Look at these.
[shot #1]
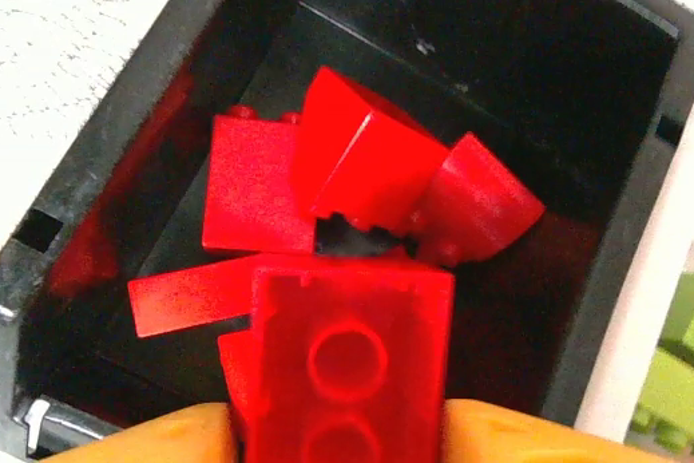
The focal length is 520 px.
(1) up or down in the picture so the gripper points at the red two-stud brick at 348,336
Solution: up
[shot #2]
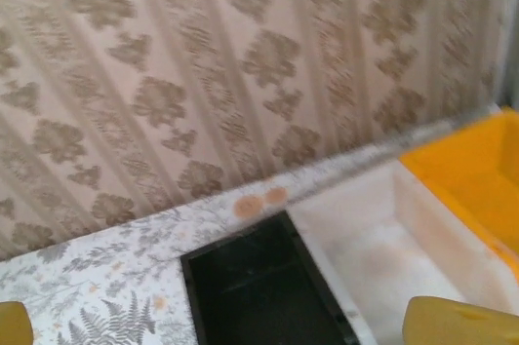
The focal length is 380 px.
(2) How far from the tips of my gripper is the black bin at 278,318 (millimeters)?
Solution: 322
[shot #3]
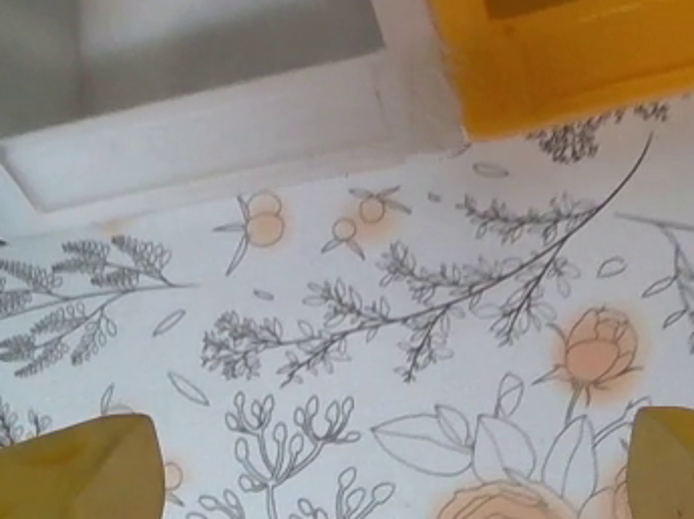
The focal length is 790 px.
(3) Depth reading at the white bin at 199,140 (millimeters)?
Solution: 184
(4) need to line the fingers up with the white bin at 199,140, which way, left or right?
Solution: left
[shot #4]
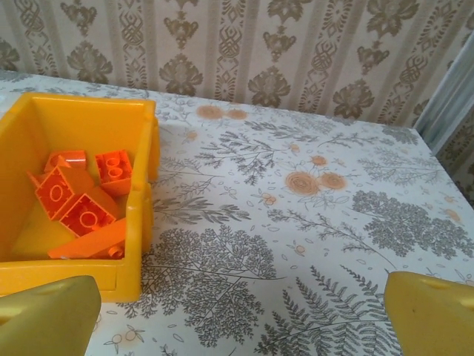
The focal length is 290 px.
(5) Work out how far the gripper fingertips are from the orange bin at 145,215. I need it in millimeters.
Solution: 132
